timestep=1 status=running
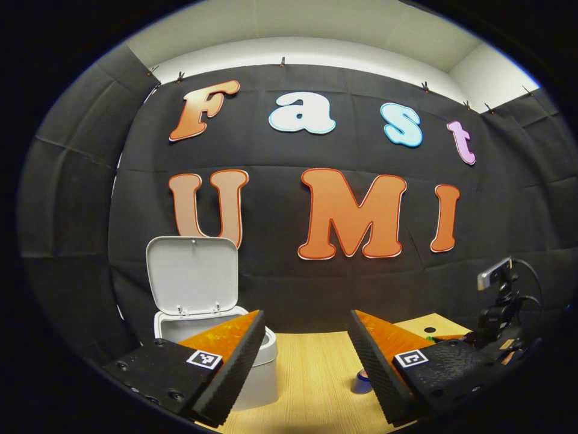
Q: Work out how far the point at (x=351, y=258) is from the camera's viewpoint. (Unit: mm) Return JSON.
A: {"answer_mm": 620}
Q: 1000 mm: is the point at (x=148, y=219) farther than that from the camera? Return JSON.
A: {"answer": false}
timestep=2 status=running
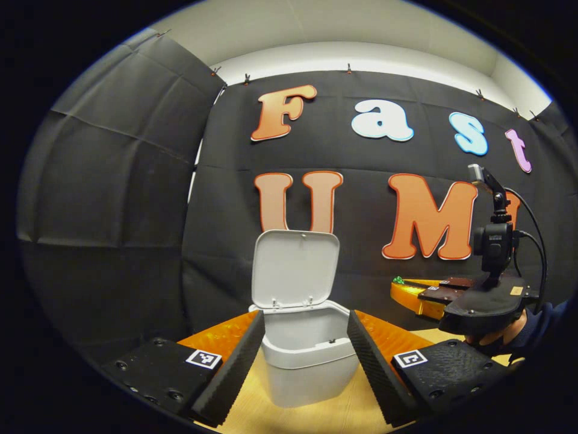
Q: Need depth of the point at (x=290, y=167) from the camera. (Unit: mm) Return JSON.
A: {"answer_mm": 772}
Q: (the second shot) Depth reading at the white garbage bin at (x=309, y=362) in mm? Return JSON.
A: {"answer_mm": 241}
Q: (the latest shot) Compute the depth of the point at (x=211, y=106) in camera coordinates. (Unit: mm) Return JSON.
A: {"answer_mm": 940}
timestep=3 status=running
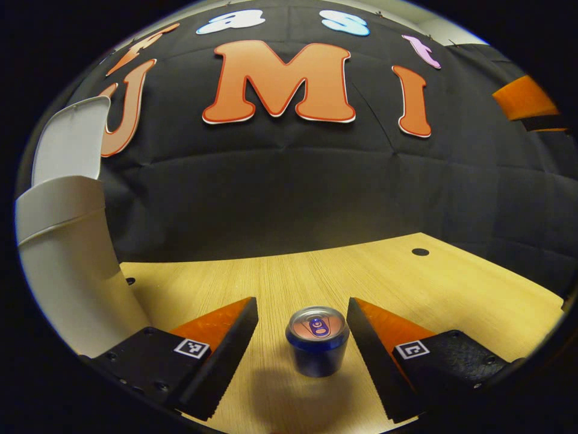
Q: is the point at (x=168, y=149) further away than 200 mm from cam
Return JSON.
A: {"answer": true}
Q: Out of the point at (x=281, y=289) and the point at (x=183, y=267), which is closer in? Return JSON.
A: {"answer": "point at (x=281, y=289)"}
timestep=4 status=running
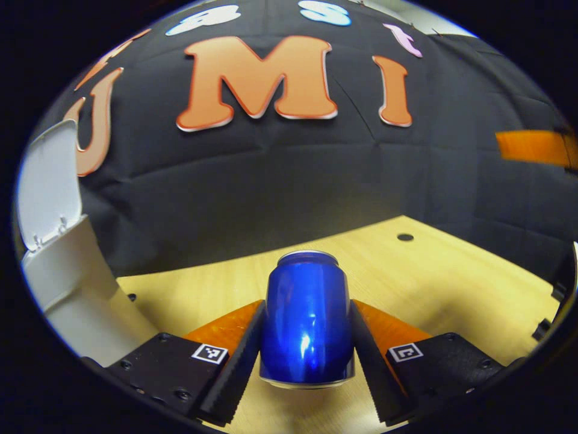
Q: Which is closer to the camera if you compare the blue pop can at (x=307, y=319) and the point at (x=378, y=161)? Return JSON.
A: {"answer": "blue pop can at (x=307, y=319)"}
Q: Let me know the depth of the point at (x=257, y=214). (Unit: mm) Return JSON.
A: {"answer_mm": 455}
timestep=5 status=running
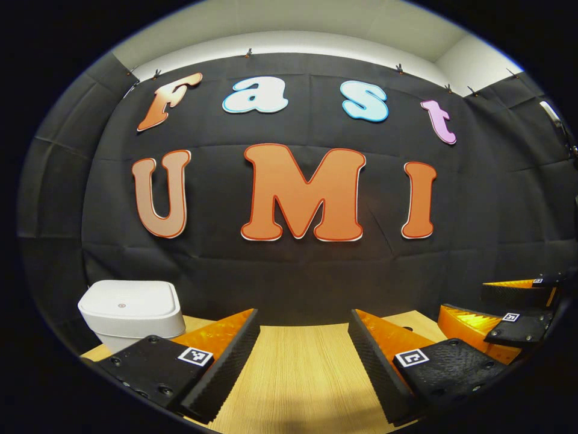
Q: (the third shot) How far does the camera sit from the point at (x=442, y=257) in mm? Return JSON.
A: {"answer_mm": 390}
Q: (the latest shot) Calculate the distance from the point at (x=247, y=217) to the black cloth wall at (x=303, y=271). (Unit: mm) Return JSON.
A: {"answer_mm": 250}
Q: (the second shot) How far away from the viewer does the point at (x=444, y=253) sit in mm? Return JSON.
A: {"answer_mm": 527}
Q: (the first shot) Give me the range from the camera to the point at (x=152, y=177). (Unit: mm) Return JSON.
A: {"answer_mm": 698}
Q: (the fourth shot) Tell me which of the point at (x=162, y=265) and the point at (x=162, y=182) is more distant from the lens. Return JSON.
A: {"answer": "point at (x=162, y=265)"}
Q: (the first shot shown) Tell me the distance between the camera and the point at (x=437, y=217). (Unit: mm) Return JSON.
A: {"answer_mm": 607}
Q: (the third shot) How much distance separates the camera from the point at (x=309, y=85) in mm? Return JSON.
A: {"answer_mm": 364}
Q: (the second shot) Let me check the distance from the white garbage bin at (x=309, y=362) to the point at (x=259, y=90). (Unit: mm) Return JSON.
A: {"answer_mm": 1362}
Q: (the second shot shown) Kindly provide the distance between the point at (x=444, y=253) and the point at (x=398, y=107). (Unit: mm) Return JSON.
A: {"answer_mm": 743}
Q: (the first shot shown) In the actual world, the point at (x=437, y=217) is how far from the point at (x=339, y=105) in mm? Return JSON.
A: {"answer_mm": 672}
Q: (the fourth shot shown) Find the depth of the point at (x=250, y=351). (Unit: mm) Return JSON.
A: {"answer_mm": 78}
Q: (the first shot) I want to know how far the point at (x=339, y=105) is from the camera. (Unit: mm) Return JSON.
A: {"answer_mm": 679}
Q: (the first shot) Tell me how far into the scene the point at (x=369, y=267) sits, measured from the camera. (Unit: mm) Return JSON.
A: {"answer_mm": 616}
